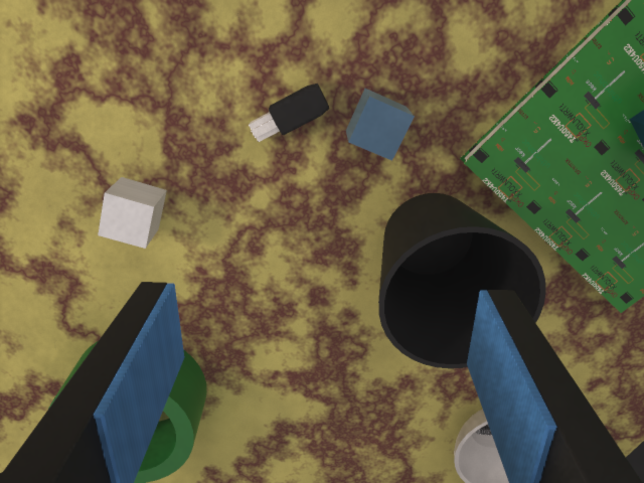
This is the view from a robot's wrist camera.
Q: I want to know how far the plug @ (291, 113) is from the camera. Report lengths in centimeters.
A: About 29.1 cm from the camera.
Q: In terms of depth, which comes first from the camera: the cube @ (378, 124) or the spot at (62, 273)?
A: Closer: the cube @ (378, 124)
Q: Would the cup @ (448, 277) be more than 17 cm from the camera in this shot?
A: yes
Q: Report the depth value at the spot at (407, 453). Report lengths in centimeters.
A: I'd say 43.0 cm.
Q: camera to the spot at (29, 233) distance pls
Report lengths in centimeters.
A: Looks like 33.6 cm.
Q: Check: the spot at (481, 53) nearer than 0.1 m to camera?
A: no
